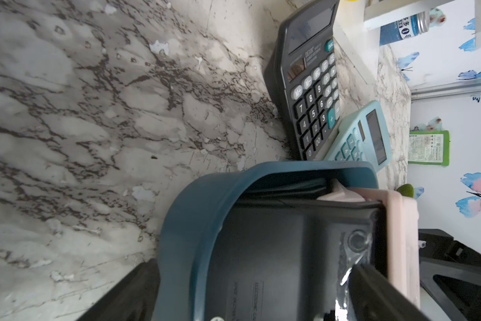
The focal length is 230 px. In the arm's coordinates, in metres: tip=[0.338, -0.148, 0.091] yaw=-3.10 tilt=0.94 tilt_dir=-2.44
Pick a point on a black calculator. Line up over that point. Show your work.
Black calculator: pixel (276, 255)
Spot straight below the gripper: (166, 233)
Offset right in the picture ≈ 0.030 m
Offset up in the picture ≈ -0.004 m
Picture right, in the arm's axes = (cos(yaw), sin(yaw)) = (cos(-3.10), sin(-3.10)) = (-0.999, -0.042)
Picture up, in the arm's axes = (-sin(yaw), cos(yaw)) = (0.042, -0.999)
Move = offset right × picture right + offset up × picture up = 0.030 × (-0.999, -0.042) + (-0.004) × (0.042, -0.999) = (-0.030, 0.003) m
Target = tip + move = (0.338, -0.148) + (-0.030, 0.003) = (0.308, -0.145) m
Length of the move = √((-0.030)² + 0.003²) = 0.030 m
Lined up already (within 0.02 m)? 0.030 ≥ 0.02, so no
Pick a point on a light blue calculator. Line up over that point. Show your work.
Light blue calculator: pixel (363, 136)
Spot straight below the gripper: (166, 233)
Offset right in the picture ≈ 0.273 m
Offset up in the picture ≈ 0.075 m
Picture right, in the arm's axes = (cos(yaw), sin(yaw)) = (cos(-3.10), sin(-3.10)) = (-0.999, -0.042)
Picture up, in the arm's axes = (-sin(yaw), cos(yaw)) = (0.042, -0.999)
Move = offset right × picture right + offset up × picture up = 0.273 × (-0.999, -0.042) + 0.075 × (0.042, -0.999) = (-0.270, -0.086) m
Target = tip + move = (0.338, -0.148) + (-0.270, -0.086) = (0.068, -0.234) m
Length of the move = √((-0.270)² + (-0.086)²) = 0.283 m
Lined up already (within 0.02 m)? 0.283 ≥ 0.02, so no
